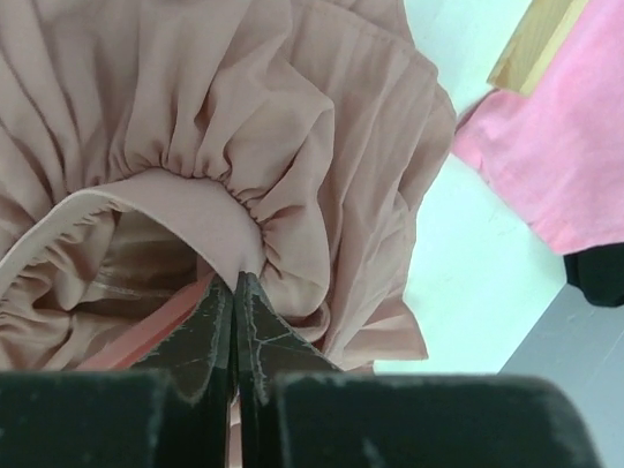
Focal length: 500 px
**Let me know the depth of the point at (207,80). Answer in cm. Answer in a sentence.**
In camera coordinates, the point at (207,80) has a depth of 18.5 centimeters.

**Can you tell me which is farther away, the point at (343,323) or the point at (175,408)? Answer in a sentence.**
For the point at (343,323) versus the point at (175,408), the deeper object is the point at (343,323).

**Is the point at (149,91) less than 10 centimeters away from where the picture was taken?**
No.

